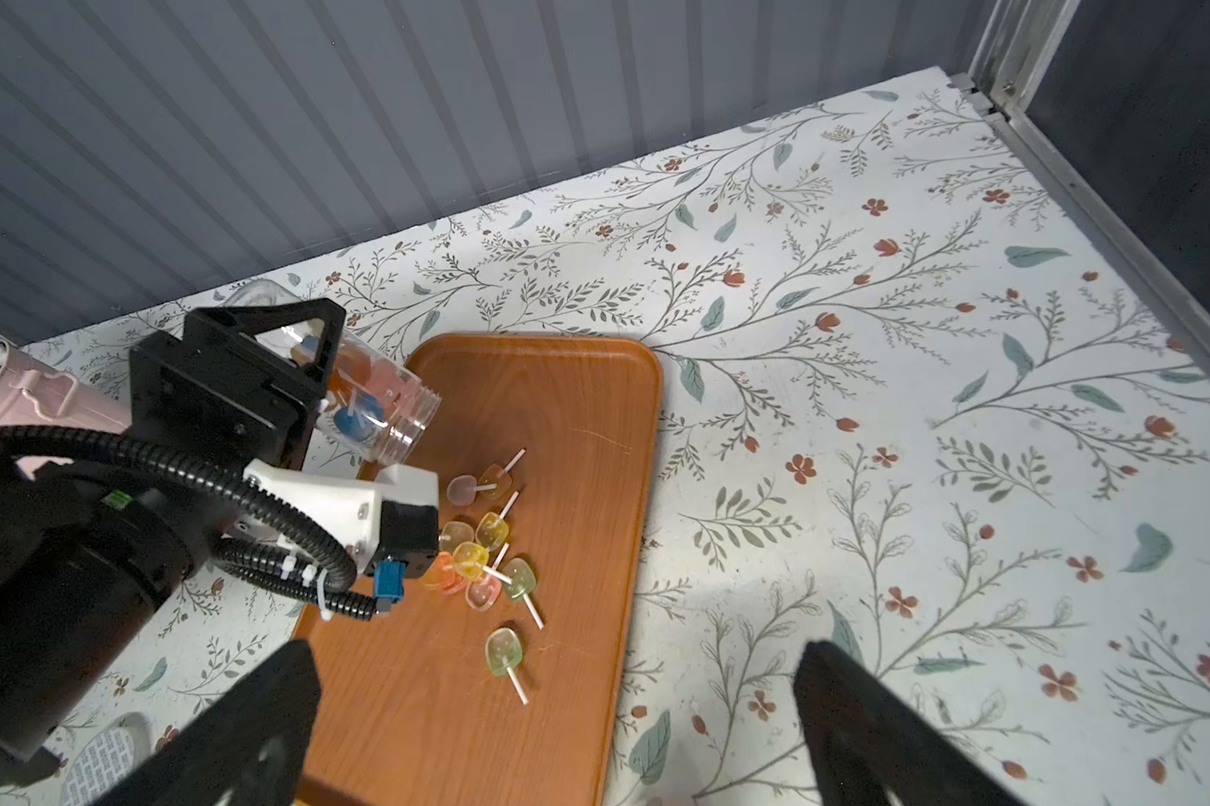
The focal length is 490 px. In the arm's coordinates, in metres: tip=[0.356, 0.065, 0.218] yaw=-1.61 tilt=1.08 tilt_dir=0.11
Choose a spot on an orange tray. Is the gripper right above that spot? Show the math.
Orange tray: pixel (433, 756)
Where the gripper would land: (669, 723)
Gap right in the image ~ -0.134 m
Gap up in the image ~ -0.014 m
Image right, in the arm's axes = (cos(yaw), sin(yaw)) = (cos(-1.61), sin(-1.61)) = (-0.039, -0.999)
Image up, in the arm's axes = (-sin(yaw), cos(yaw)) = (0.999, -0.039)
Move = gap right * image right + gap up * image up = -0.134 * (-0.039, -0.999) + (-0.014) * (0.999, -0.039) = (-0.009, 0.134) m
Goal = tip + move = (0.356, 0.065) + (-0.009, 0.134) = (0.347, 0.199) m
Length of the move = sqrt((-0.009)**2 + 0.134**2) = 0.134 m
Lined up (within 0.02 m)? 0.134 >= 0.02, so no
